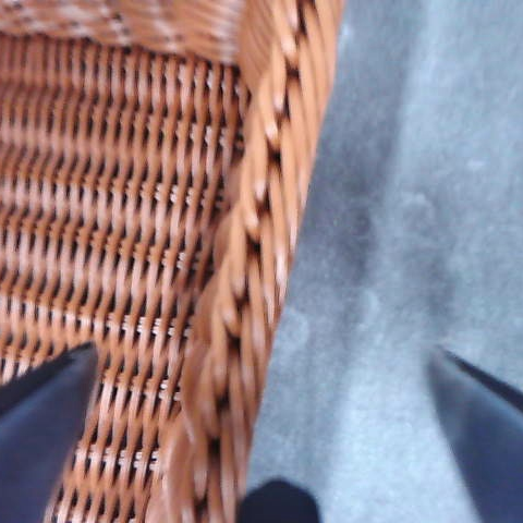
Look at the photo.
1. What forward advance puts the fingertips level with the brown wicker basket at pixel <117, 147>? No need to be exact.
0.06 m from the fingertips.
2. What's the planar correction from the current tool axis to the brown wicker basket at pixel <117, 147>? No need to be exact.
It's 0.05 m to the left and 0.05 m up in the gripper's frame.
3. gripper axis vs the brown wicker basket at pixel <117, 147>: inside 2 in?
no
